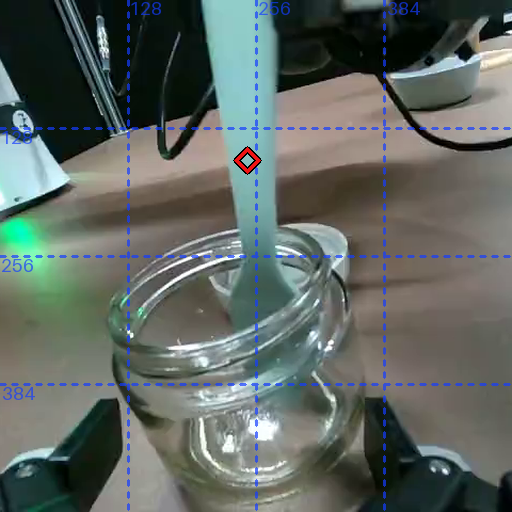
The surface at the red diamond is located 3.5 inches from the end effector's fingertips.
